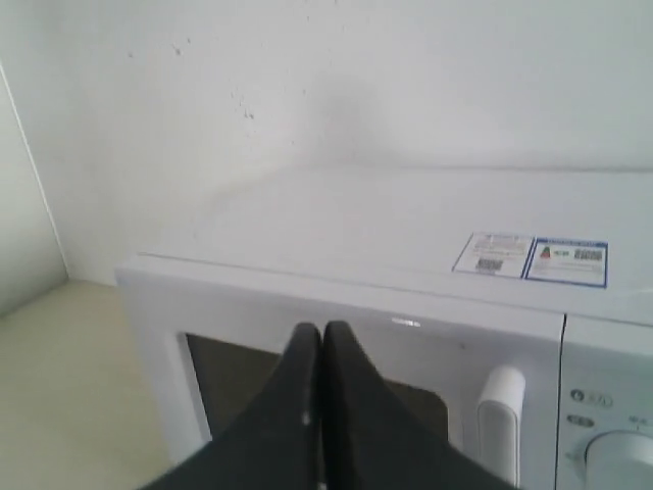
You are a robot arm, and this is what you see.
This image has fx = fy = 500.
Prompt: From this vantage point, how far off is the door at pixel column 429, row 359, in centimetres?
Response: ~30.0 centimeters

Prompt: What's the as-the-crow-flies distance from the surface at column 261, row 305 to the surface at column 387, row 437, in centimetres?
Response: ~29.0 centimeters

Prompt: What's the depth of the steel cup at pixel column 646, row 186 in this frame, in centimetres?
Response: This image doesn't seem to have a steel cup in it.

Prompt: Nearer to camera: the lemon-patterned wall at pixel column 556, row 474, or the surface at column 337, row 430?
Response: There isn't a lemon-patterned wall in this view.

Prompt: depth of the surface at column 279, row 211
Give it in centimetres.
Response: ~51.4 centimeters

